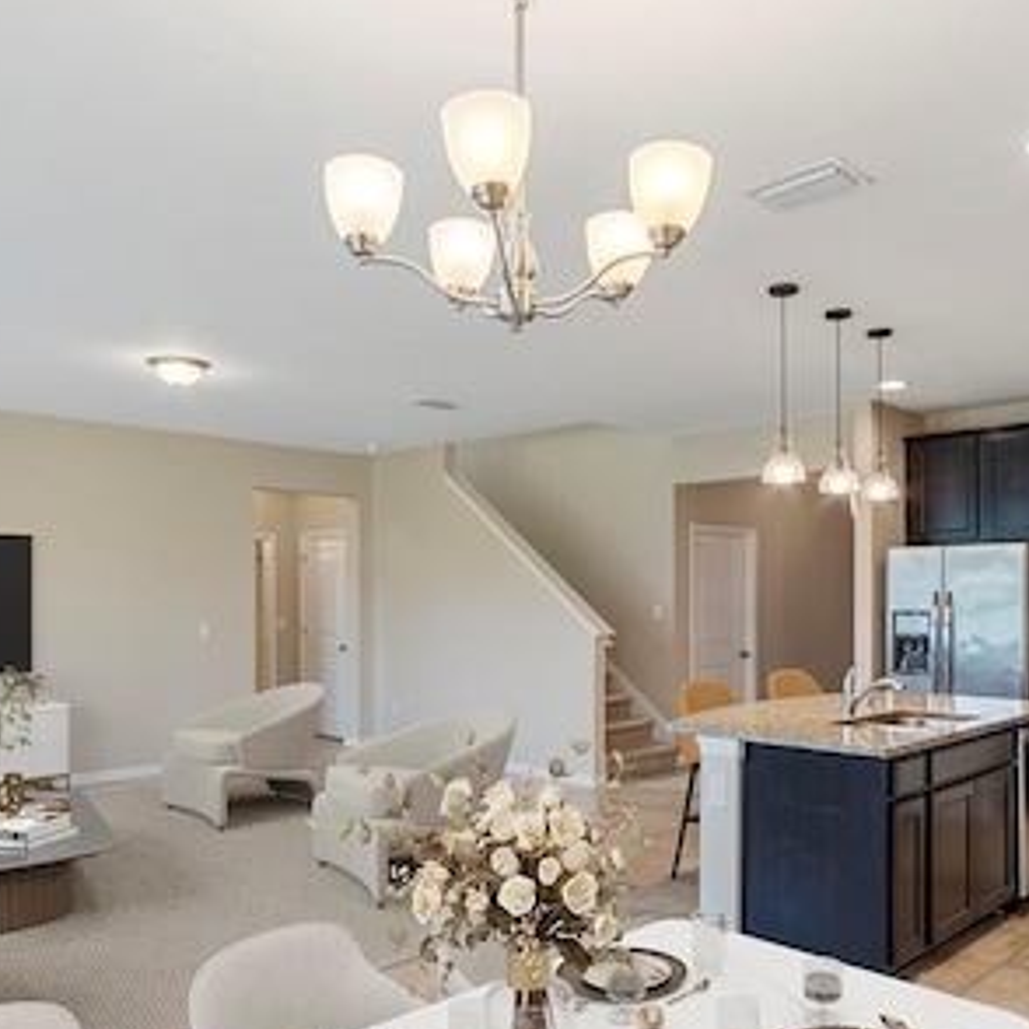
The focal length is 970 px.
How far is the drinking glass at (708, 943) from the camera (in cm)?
202.9
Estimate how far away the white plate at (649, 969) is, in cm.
196.5
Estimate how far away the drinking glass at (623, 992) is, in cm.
181.1
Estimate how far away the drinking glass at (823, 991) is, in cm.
181.4
